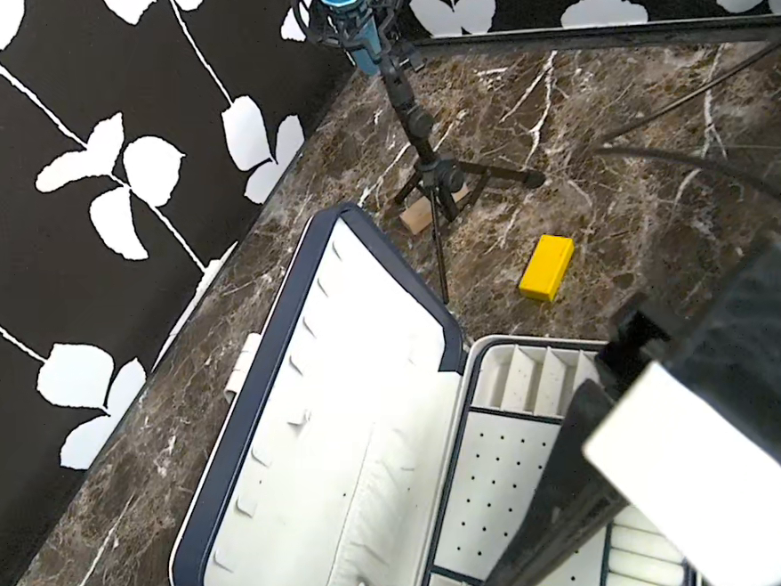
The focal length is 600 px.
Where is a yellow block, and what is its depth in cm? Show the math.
Location: (544, 270)
Edges: (534, 298), (558, 237)
Apparent size = sqrt((558 - 534)**2 + (298 - 237)**2) = 66 px
True size ~ 6.2 cm
Distance = focal length * true size / apparent size = 600 * 6.2 / 66 = 56.4 cm
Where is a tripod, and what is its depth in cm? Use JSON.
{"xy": [438, 177], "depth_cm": 56.6}
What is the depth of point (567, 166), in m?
0.621
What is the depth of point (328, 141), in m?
0.833
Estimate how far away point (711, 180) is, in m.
0.538
